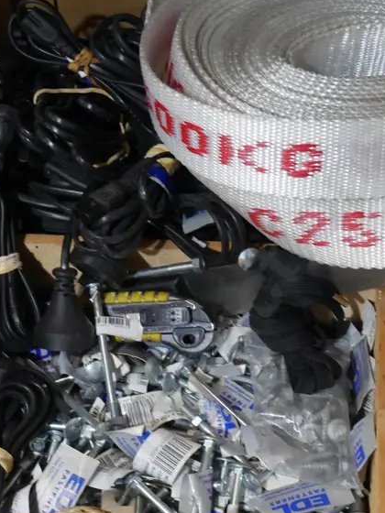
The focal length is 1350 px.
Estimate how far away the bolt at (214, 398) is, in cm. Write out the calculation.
Endpoints: (187, 376), (246, 425)
Physical size ≈ 5.1 cm
Size in pixels = √((246 − 187)² + (425 − 376)²) = 77 px
Distance from the camera = focal length × physical size / size in pixels = 1350 × 5.1 / 77 = 89.4 cm
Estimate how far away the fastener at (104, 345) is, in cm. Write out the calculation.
Endpoints: (94, 283), (116, 423)
Physical size ≈ 9.3 cm
Size in pixels = √((116 − 94)² + (423 − 283)²) = 142 px
Distance from the camera = focal length × physical size / size in pixels = 1350 × 9.3 / 142 = 88.4 cm
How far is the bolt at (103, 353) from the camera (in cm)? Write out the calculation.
Endpoints: (94, 283), (116, 423)
Physical size ≈ 9.3 cm
Size in pixels = √((116 − 94)² + (423 − 283)²) = 142 px
Distance from the camera = focal length × physical size / size in pixels = 1350 × 9.3 / 142 = 88.4 cm
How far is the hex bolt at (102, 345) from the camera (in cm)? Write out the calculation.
Endpoints: (94, 283), (116, 423)
Physical size ≈ 9.3 cm
Size in pixels = √((116 − 94)² + (423 − 283)²) = 142 px
Distance from the camera = focal length × physical size / size in pixels = 1350 × 9.3 / 142 = 88.4 cm
